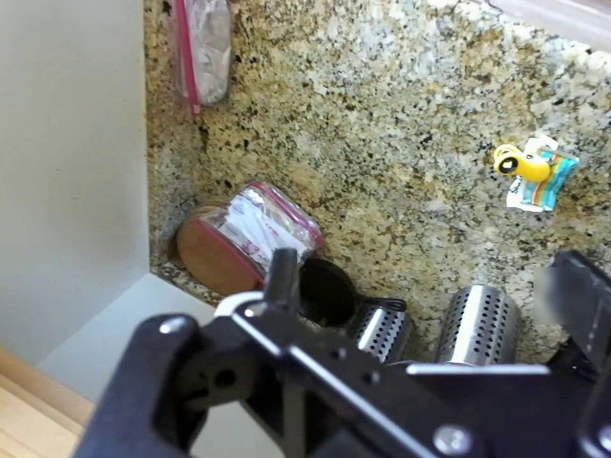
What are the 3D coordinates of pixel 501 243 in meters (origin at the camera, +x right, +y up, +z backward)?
(0.306, -0.022, -0.707)

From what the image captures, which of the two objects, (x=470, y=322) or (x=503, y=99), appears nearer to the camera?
(x=503, y=99)

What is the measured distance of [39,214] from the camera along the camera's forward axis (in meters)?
0.672

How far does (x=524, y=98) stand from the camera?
1.925 ft

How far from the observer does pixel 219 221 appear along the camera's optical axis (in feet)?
2.701

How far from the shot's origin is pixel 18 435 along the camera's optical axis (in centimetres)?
41.6

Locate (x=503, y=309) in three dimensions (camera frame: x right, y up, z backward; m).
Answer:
(0.314, -0.128, -0.719)

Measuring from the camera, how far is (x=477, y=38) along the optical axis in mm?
575

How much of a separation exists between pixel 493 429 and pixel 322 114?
689mm

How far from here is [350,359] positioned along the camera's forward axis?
90 mm

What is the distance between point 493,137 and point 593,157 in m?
0.128

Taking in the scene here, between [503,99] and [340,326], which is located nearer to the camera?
[503,99]

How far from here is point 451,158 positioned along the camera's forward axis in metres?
0.673

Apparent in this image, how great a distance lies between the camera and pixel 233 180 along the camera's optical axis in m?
0.896

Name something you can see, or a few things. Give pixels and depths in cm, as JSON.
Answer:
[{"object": "granite counter", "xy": [387, 95], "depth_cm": 66.8}]

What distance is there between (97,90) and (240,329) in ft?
2.123

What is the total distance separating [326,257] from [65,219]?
43.6 cm
